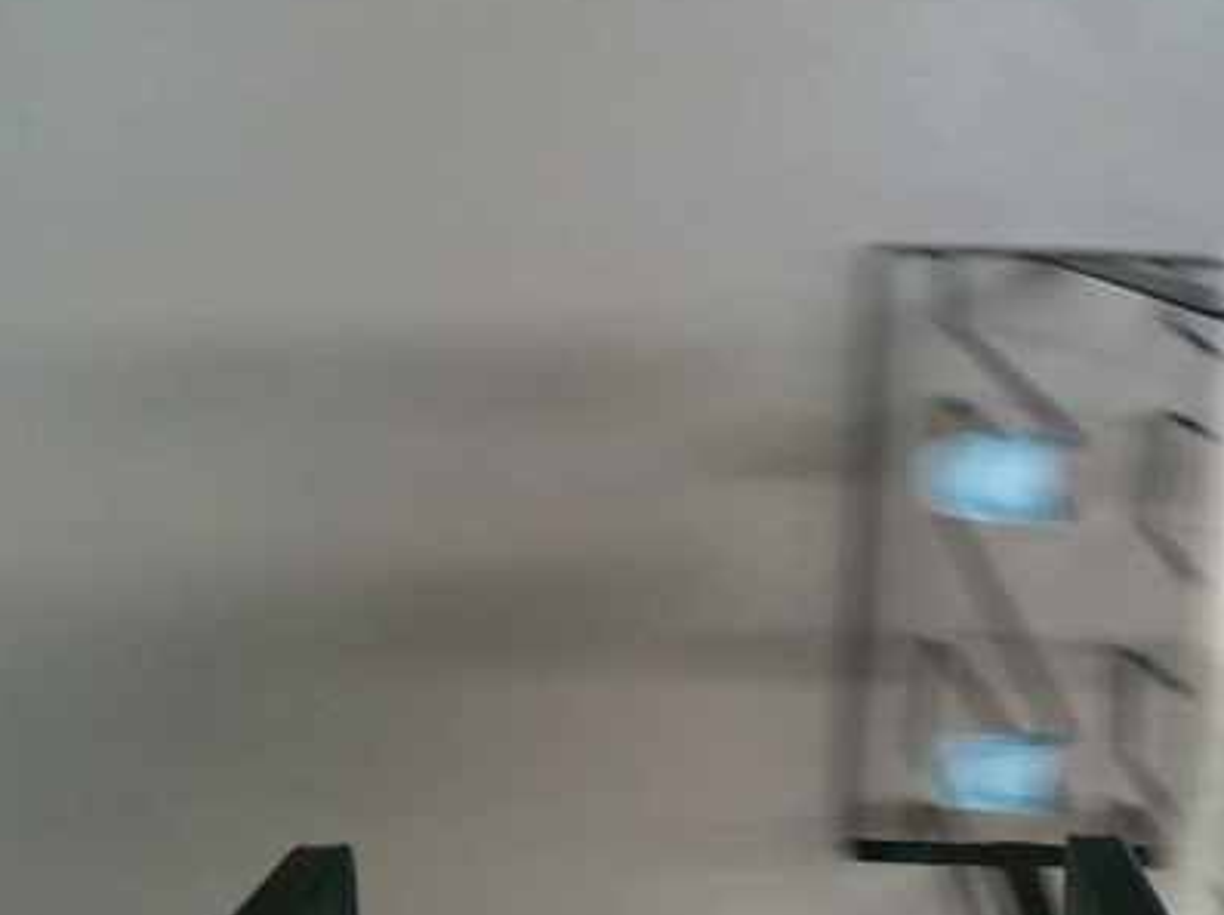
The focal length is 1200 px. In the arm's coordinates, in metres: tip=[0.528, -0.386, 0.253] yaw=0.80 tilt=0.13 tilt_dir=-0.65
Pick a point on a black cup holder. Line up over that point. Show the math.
Black cup holder: pixel (1154, 617)
Where the gripper would land: (750, 427)
Error right in the picture ≈ 0.145 m
Error up in the picture ≈ -0.073 m
Picture right, in the arm's axes = (cos(yaw), sin(yaw)) = (cos(0.80), sin(0.80)) = (0.697, 0.717)
Picture up, in the arm's axes = (-sin(yaw), cos(yaw)) = (-0.717, 0.697)
Move = error right * picture right + error up * picture up = 0.145 * (0.697, 0.717) + (-0.073) * (-0.717, 0.697) = (0.153, 0.053) m
Target = tip + move = (0.528, -0.386) + (0.153, 0.053) = (0.681, -0.333) m
Distance to move = sqrt(0.153^2 + 0.053^2) = 0.162 m
Lined up already (within 0.02 m)? 0.162 >= 0.02, so no
